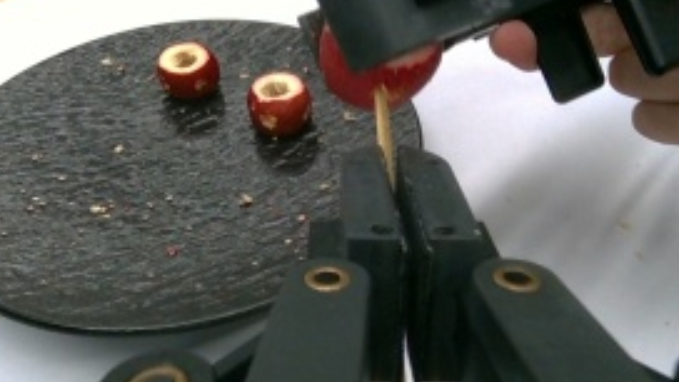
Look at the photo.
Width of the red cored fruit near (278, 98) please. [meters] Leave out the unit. 0.029
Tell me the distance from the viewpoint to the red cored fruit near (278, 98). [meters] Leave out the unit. 0.250
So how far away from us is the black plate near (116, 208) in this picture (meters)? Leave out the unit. 0.221
